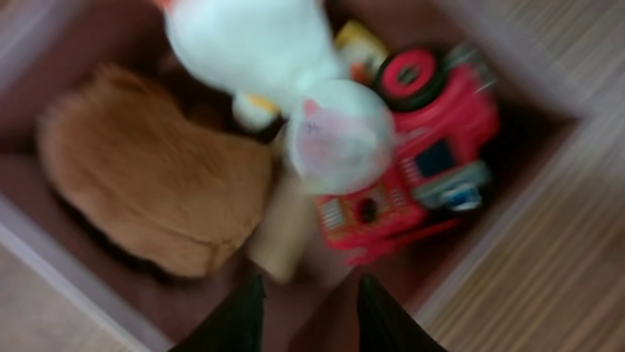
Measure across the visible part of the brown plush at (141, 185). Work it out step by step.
Physical span: about 6.3 cm
Edges: (111, 239), (181, 115)
Span in pixels = sqrt((181 - 111)^2 + (239 - 115)^2) = 142 px
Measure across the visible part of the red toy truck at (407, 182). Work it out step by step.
Physical span: about 10.0 cm
Edges: (369, 261), (466, 62)
Span in pixels = sqrt((466 - 369)^2 + (261 - 62)^2) = 221 px
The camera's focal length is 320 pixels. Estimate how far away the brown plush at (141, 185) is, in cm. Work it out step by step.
Distance = focal length * physical span / span in pixels = 320 * 6.3 / 142 = 14.2 cm
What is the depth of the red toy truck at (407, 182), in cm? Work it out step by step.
Distance = focal length * physical span / span in pixels = 320 * 10.0 / 221 = 14.5 cm
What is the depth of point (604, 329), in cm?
22.5
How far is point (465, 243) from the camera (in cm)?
13.2
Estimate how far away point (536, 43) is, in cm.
21.8
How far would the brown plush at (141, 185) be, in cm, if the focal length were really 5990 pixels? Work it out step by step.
Distance = focal length * physical span / span in pixels = 5990 * 6.3 / 142 = 265.8 cm
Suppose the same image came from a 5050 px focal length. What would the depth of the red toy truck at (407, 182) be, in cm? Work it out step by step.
Distance = focal length * physical span / span in pixels = 5050 * 10.0 / 221 = 228.5 cm
